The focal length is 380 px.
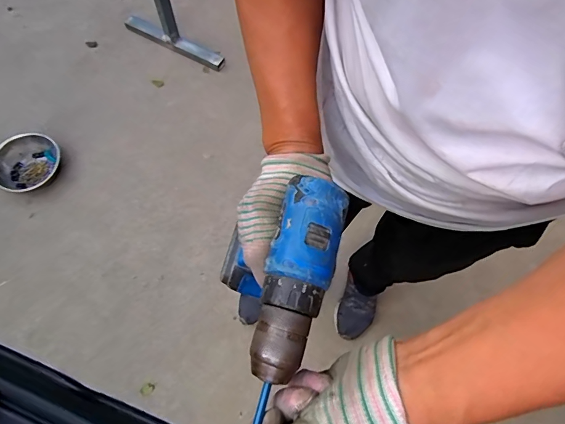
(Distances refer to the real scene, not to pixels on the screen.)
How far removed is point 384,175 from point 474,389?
0.213 m

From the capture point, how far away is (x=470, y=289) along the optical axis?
1.162 m

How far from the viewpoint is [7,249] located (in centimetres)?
124.5

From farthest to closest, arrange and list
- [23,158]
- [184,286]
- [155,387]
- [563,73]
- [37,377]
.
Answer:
1. [23,158]
2. [184,286]
3. [155,387]
4. [37,377]
5. [563,73]

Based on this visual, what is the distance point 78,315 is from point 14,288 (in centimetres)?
25.2

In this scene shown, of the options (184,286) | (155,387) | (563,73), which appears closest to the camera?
(563,73)

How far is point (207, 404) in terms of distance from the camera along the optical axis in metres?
1.095

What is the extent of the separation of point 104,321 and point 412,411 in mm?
1136

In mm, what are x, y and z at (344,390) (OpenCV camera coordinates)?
(39, 115, 243)

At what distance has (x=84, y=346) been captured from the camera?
111.0 centimetres

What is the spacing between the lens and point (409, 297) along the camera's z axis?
1.214 metres

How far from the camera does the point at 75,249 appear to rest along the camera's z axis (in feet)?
4.124

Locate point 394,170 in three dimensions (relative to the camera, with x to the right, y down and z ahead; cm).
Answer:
(11.0, -4.1, 37.4)

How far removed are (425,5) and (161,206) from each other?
1263mm

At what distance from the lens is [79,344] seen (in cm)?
111.3

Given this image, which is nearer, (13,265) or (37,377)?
(37,377)

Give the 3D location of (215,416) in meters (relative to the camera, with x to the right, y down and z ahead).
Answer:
(-0.194, 0.592, 1.079)

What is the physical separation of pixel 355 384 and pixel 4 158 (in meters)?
1.513

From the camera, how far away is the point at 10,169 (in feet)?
4.340

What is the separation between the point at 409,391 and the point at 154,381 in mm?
1056

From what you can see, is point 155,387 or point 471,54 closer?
point 471,54

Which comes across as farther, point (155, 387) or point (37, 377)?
point (155, 387)

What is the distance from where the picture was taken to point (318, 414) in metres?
0.239
